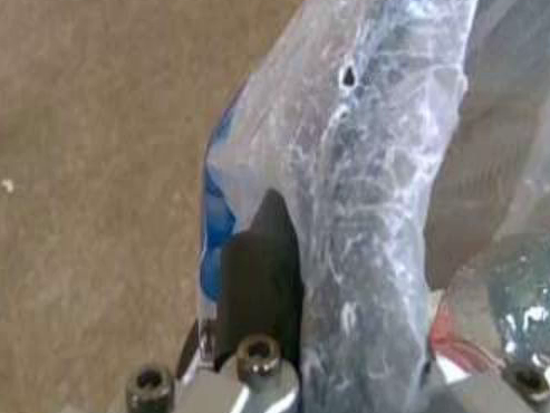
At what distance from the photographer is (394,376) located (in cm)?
9.0

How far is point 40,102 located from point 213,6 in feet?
0.69

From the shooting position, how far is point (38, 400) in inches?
17.73

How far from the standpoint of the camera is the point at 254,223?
0.391ft

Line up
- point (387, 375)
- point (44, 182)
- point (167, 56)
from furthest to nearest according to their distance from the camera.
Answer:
point (167, 56) > point (44, 182) > point (387, 375)

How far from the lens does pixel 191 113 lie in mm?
570

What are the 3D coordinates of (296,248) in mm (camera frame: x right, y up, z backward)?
(4, -6, -111)

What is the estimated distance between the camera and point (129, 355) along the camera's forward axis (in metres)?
0.46

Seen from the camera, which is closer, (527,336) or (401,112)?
(401,112)

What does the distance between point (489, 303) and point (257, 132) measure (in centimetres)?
7.2

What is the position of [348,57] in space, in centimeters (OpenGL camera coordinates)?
(1.4, 2.1, -10.3)

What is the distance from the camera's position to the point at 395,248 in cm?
9.3

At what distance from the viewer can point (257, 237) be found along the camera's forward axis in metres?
0.11

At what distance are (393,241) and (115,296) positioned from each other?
431 mm

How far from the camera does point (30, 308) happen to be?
19.09 inches

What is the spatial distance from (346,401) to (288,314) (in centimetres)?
1.8

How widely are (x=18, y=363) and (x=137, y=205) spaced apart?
0.15m

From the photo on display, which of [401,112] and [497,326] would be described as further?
[497,326]

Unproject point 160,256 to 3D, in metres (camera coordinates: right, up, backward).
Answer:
(-0.108, -0.035, -0.502)

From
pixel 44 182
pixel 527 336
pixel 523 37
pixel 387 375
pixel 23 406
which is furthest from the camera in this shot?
pixel 44 182

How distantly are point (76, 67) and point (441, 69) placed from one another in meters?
0.57

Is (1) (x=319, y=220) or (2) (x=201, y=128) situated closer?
(1) (x=319, y=220)

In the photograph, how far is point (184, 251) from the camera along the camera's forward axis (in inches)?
19.76
